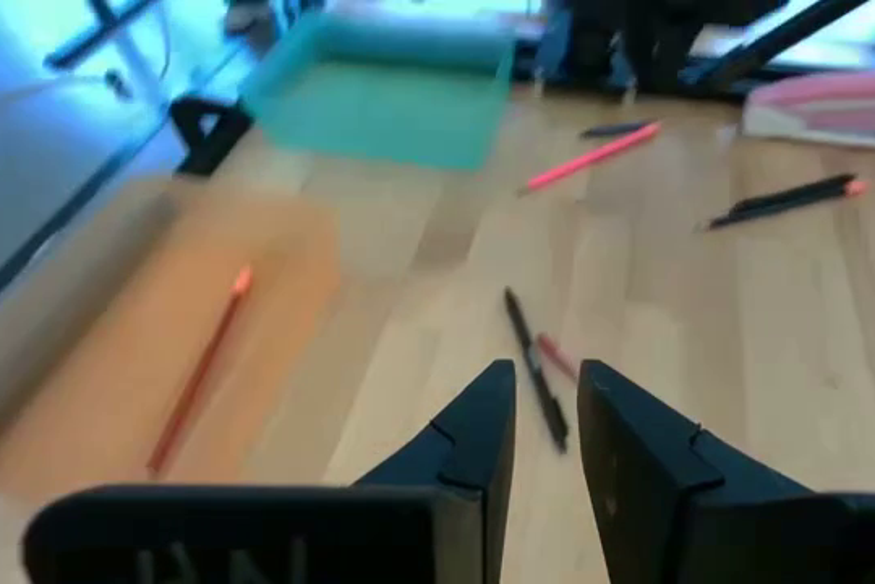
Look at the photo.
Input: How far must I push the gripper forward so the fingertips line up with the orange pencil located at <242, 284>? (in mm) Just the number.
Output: 326
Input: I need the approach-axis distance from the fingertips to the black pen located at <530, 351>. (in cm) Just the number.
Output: 27.0
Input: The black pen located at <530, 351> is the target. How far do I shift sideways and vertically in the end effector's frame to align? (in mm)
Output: 12 right, 122 down
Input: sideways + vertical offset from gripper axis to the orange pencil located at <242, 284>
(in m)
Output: 0.232 left, 0.087 down
